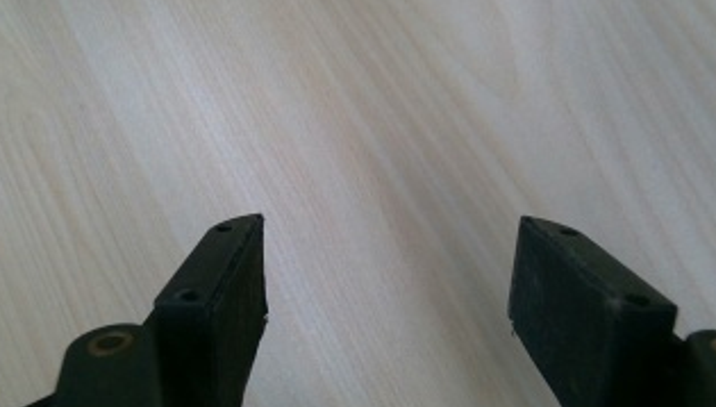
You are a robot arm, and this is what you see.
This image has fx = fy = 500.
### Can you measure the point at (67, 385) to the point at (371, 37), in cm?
Taking depth into account, the point at (67, 385) and the point at (371, 37) are 15.0cm apart.

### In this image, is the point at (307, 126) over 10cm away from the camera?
Yes.

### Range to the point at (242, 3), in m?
From the viewpoint of this photo, the point at (242, 3) is 0.185m away.

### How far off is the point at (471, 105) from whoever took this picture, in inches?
The camera sees the point at (471, 105) at a depth of 6.8in.

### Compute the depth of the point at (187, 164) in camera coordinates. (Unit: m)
From where the picture was taken, the point at (187, 164) is about 0.187m away.

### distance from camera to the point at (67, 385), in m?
The point at (67, 385) appears at a camera distance of 0.057m.

